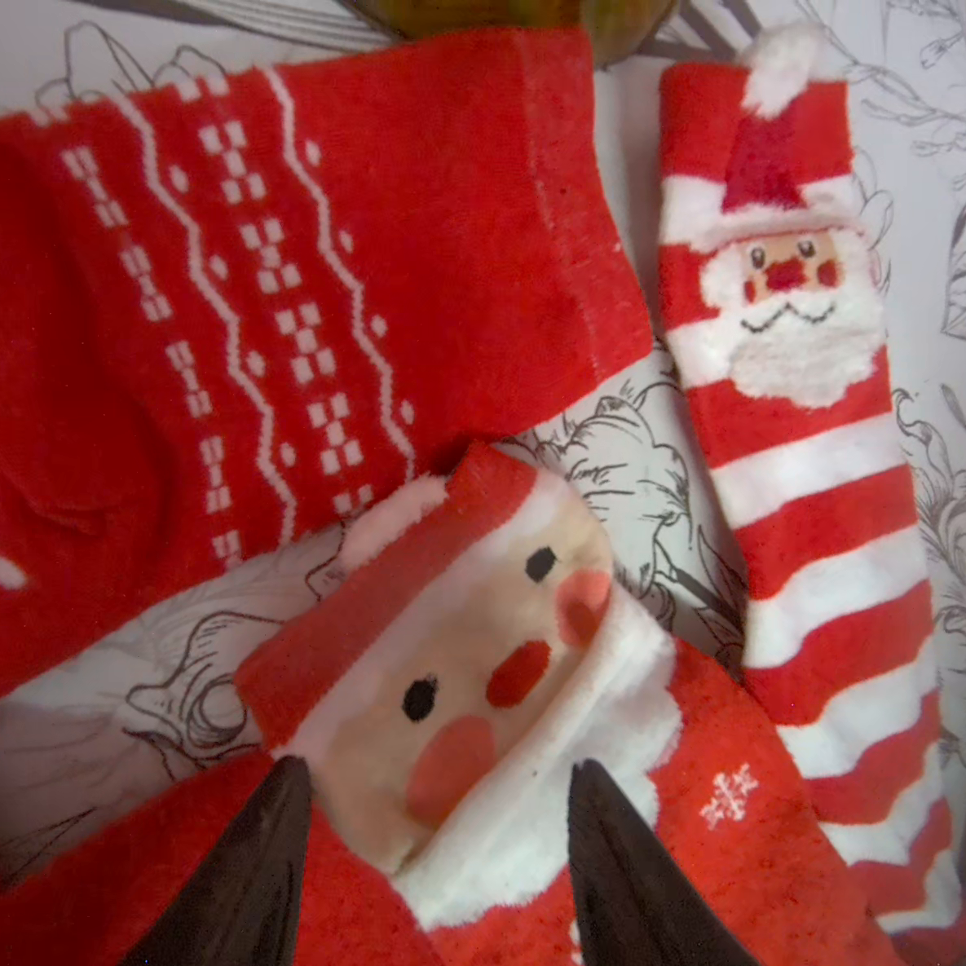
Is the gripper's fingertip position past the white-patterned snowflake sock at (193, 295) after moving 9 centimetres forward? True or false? True
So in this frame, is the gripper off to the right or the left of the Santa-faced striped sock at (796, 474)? left
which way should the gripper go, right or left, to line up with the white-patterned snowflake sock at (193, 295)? left
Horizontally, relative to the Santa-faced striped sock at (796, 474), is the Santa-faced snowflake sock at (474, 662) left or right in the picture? left
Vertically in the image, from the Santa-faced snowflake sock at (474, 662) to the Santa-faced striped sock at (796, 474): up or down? up
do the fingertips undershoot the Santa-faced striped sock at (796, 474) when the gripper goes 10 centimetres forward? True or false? False
